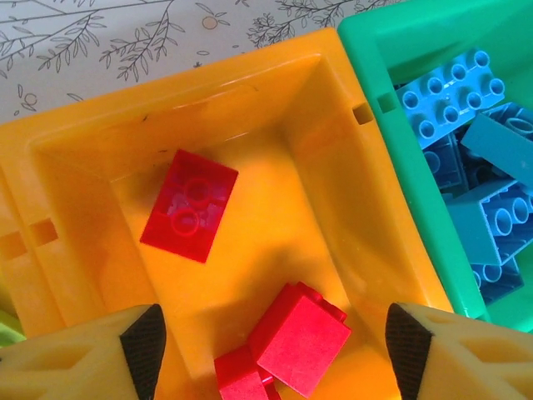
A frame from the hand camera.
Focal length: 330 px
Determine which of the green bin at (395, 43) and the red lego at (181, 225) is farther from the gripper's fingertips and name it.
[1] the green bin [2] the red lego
[1]
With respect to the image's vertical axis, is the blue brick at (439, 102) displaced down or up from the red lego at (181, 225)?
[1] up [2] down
[1]
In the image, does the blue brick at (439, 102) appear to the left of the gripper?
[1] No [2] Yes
[1]
